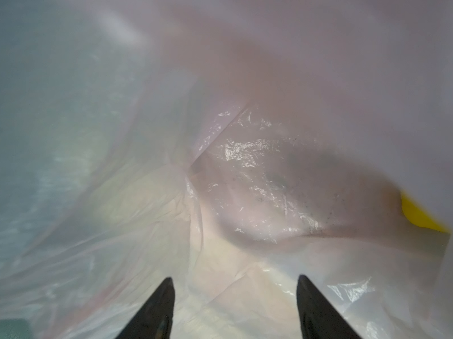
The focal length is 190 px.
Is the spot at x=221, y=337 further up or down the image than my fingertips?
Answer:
down
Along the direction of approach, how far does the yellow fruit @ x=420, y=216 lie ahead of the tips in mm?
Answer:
104mm
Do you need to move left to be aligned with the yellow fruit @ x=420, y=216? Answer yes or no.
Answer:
no
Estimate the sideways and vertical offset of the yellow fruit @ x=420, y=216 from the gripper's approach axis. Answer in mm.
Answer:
204mm to the right, 40mm down
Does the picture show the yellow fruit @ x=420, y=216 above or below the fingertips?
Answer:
above
